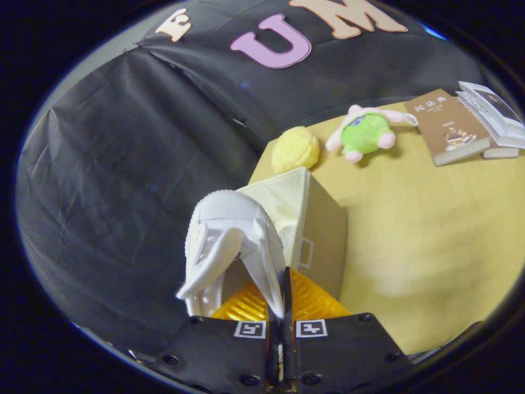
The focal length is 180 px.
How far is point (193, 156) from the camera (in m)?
0.748
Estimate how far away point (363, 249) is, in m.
0.305
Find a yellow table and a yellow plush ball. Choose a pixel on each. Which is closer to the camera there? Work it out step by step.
Yellow table: pixel (432, 235), depth ≈ 23.2 cm
Yellow plush ball: pixel (295, 149), depth ≈ 47.7 cm
Comparison: 23.2 < 47.7
Answer: yellow table
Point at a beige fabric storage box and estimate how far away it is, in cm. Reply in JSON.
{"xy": [319, 225], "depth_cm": 25.2}
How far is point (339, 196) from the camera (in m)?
0.408
